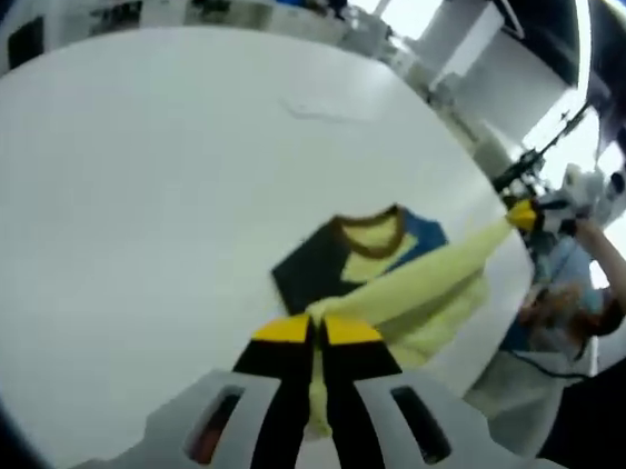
How far does the camera sit from the point at (435, 236)? Round it.
It's about 0.38 meters away.
Could you tell me how far apart the point at (232, 197) and the point at (463, 355) really are? Round it.
That's roughly 0.42 meters.
How far off is the point at (488, 315) from whoever took this picture? Round it.
The point at (488, 315) sits about 0.35 meters away.
What's the range from the camera to the point at (232, 197)? Round it.
I'd estimate 0.27 meters.
Find which of the point at (411, 41) and the point at (299, 251) lies farther from the camera.
The point at (411, 41), it's more distant.
How far back from the lens is the point at (463, 355)? Round it.
About 0.29 meters from the camera.
Distance of the point at (207, 341) from camera < 0.09 meters? (yes/no)
No.
Estimate the true distance between the point at (435, 236) and the point at (488, 315). Round it.
Roughly 0.21 meters.
